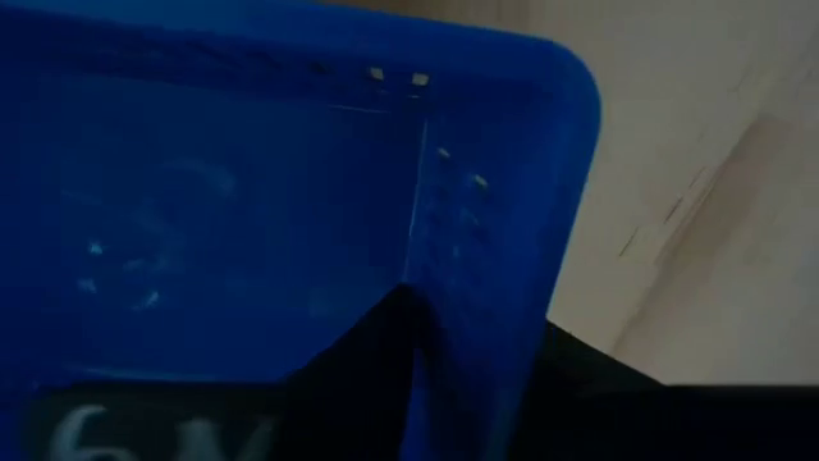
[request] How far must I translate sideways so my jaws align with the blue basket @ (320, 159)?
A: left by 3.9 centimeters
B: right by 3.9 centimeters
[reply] A
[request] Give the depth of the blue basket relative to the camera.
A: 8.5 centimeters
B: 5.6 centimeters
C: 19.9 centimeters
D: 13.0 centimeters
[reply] D
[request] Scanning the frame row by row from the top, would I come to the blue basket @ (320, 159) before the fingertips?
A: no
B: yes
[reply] B
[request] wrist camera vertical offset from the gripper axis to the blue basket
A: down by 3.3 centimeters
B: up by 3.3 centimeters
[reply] B
